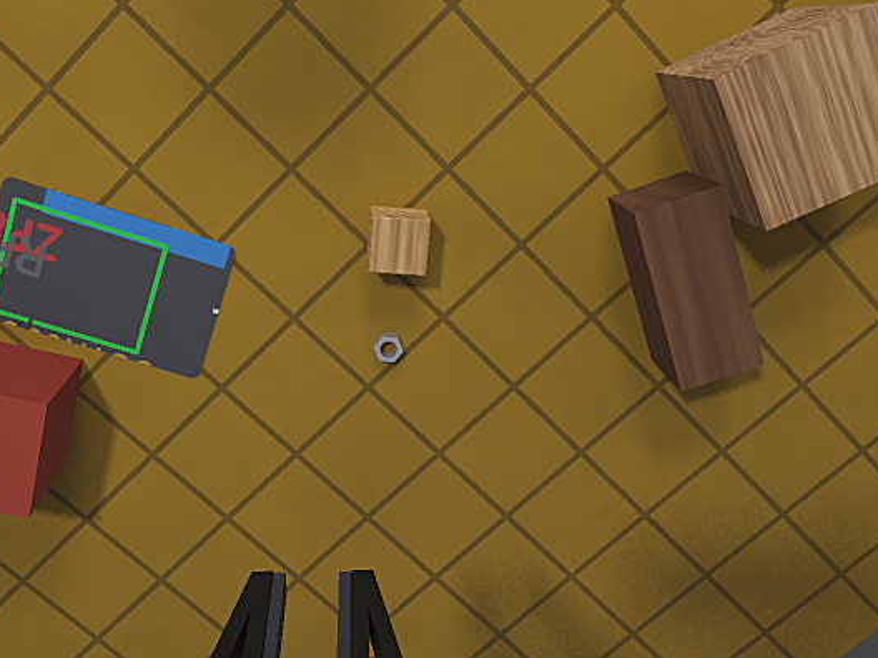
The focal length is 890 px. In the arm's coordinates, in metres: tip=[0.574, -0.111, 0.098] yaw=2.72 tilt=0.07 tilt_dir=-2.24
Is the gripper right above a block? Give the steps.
Block: pixel (398, 241)
Going straight down, the gripper lands at: (325, 316)
Offset right in the picture ≈ 0.026 m
Offset up in the picture ≈ 0.032 m
Picture right, in the arm's axes = (cos(yaw), sin(yaw)) = (cos(2.72), sin(2.72)) = (-0.912, 0.409)
Picture up, in the arm's axes = (-sin(yaw), cos(yaw)) = (-0.409, -0.912)
Move = offset right × picture right + offset up × picture up = 0.026 × (-0.912, 0.409) + 0.032 × (-0.409, -0.912) = (-0.037, -0.019) m
Target = tip + move = (0.574, -0.111) + (-0.037, -0.019) = (0.537, -0.130) m
Length of the move = √((-0.037)² + (-0.019)²) = 0.042 m
Lined up (within 0.02 m)? 0.042 ≥ 0.02, so no
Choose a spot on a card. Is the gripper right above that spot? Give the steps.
Card: pixel (102, 278)
Going straight down, the gripper lands at: (325, 316)
Offset right in the picture ≈ -0.081 m
Offset up in the picture ≈ 0.017 m
Picture right, in the arm's axes = (cos(yaw), sin(yaw)) = (cos(2.72), sin(2.72)) = (-0.912, 0.409)
Picture up, in the arm's axes = (-sin(yaw), cos(yaw)) = (-0.409, -0.912)
Move = offset right × picture right + offset up × picture up = -0.081 × (-0.912, 0.409) + 0.017 × (-0.409, -0.912) = (0.067, -0.049) m
Target = tip + move = (0.574, -0.111) + (0.067, -0.049) = (0.641, -0.160) m
Length of the move = √(0.067² + (-0.049)²) = 0.083 m
Lined up (within 0.02 m)? 0.083 ≥ 0.02, so no
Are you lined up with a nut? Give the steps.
Nut: pixel (388, 354)
Going straight down, the gripper lands at: (325, 316)
Offset right in the picture ≈ 0.023 m
Offset up in the picture ≈ -0.015 m
Picture right, in the arm's axes = (cos(yaw), sin(yaw)) = (cos(2.72), sin(2.72)) = (-0.912, 0.409)
Picture up, in the arm's axes = (-sin(yaw), cos(yaw)) = (-0.409, -0.912)
Move = offset right × picture right + offset up × picture up = 0.023 × (-0.912, 0.409) + (-0.015) × (-0.409, -0.912) = (-0.015, 0.023) m
Target = tip + move = (0.574, -0.111) + (-0.015, 0.023) = (0.559, -0.088) m
Length of the move = √((-0.015)² + 0.023²) = 0.027 m
Lined up (within 0.02 m)? 0.027 ≥ 0.02, so no
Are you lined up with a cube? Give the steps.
Cube: pixel (787, 110)
Going straight down, the gripper lands at: (325, 316)
Offset right in the picture ≈ 0.139 m
Offset up in the picture ≈ 0.078 m
Picture right, in the arm's axes = (cos(yaw), sin(yaw)) = (cos(2.72), sin(2.72)) = (-0.912, 0.409)
Picture up, in the arm's axes = (-sin(yaw), cos(yaw)) = (-0.409, -0.912)
Move = offset right × picture right + offset up × picture up = 0.139 × (-0.912, 0.409) + 0.078 × (-0.409, -0.912) = (-0.159, -0.014) m
Target = tip + move = (0.574, -0.111) + (-0.159, -0.014) = (0.415, -0.125) m
Length of the move = √((-0.159)² + (-0.014)²) = 0.160 m
Lined up (within 0.02 m)? 0.160 ≥ 0.02, so no
